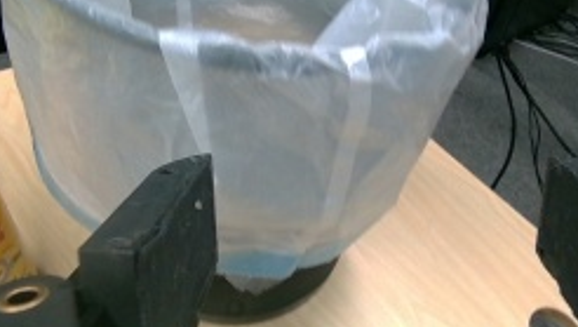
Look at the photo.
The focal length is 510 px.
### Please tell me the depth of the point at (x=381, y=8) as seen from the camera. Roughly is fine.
It's roughly 21 cm from the lens.

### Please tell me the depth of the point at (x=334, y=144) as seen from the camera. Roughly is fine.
It's roughly 22 cm from the lens.

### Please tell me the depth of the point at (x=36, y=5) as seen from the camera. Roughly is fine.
It's roughly 22 cm from the lens.

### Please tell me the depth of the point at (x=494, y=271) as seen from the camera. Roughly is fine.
It's roughly 46 cm from the lens.

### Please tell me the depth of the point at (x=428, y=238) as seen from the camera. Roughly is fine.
It's roughly 48 cm from the lens.

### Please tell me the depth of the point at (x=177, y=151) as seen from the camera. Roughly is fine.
It's roughly 21 cm from the lens.

